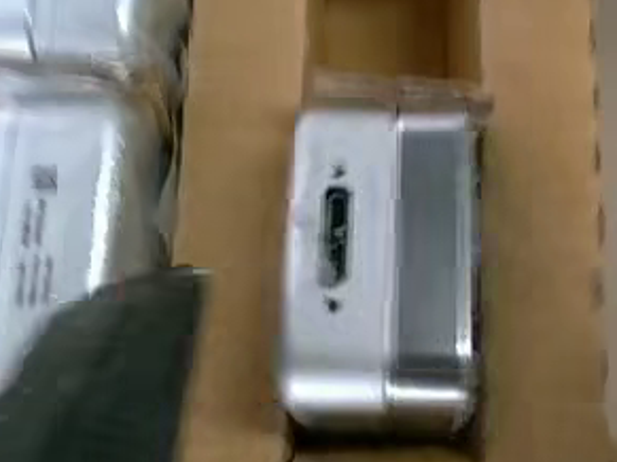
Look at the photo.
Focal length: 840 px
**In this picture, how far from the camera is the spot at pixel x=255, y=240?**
Around 11.5 centimetres.

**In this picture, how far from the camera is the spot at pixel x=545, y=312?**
Around 11.1 centimetres.

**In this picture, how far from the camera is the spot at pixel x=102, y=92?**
Around 11.4 centimetres.

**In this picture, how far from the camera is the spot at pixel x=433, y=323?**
Around 10.0 centimetres.

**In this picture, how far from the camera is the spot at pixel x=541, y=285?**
Around 11.3 centimetres.

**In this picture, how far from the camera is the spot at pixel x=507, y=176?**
Around 11.8 centimetres.

